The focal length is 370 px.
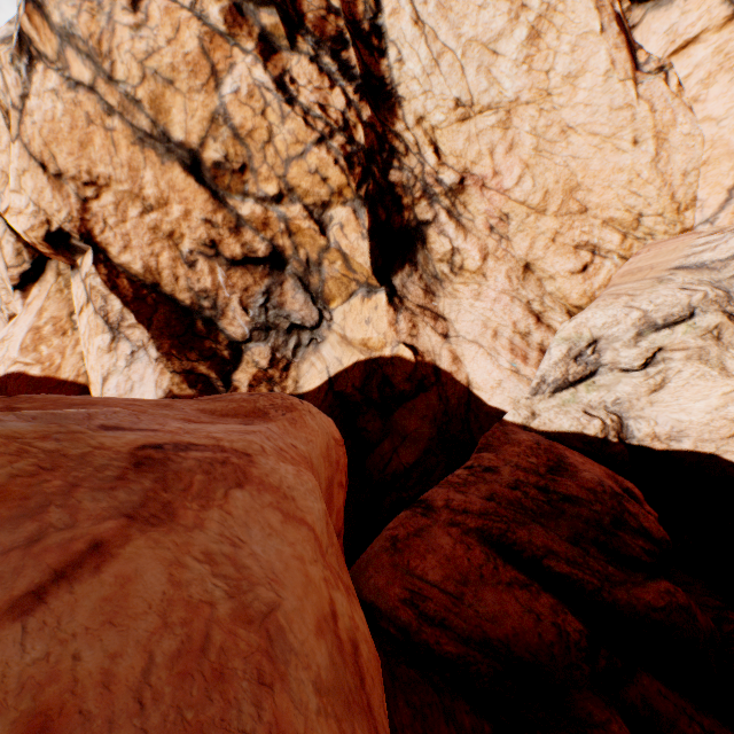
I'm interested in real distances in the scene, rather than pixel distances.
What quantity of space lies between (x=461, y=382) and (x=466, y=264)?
537cm

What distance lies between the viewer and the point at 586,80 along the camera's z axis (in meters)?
14.5

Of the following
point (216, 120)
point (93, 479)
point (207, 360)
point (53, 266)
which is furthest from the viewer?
point (53, 266)

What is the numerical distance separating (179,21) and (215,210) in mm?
5701

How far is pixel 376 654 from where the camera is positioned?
7.32 ft

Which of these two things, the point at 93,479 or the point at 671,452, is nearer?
the point at 93,479

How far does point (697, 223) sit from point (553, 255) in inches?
214

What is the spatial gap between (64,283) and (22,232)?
3.56 metres

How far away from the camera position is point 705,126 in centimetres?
1386

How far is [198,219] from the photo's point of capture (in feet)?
48.4

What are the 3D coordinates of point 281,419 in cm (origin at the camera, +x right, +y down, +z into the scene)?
(-150, 92, 646)

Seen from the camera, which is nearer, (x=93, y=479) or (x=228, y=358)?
(x=93, y=479)

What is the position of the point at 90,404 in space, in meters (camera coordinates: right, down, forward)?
(-3.00, 0.40, 3.97)

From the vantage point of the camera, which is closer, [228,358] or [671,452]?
[671,452]

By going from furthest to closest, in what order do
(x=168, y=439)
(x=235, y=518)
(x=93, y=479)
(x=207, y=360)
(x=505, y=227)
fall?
(x=207, y=360) → (x=505, y=227) → (x=168, y=439) → (x=235, y=518) → (x=93, y=479)

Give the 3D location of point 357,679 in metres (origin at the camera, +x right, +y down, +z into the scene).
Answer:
(-0.05, 1.54, 1.80)

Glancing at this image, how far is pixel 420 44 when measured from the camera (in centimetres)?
1468

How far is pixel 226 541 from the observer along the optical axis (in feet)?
6.12

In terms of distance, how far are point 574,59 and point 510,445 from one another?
15.8 meters

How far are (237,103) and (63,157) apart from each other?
719 centimetres

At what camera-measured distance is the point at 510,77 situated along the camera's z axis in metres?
15.1

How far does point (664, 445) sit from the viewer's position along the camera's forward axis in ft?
35.8

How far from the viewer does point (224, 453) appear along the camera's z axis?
278 centimetres
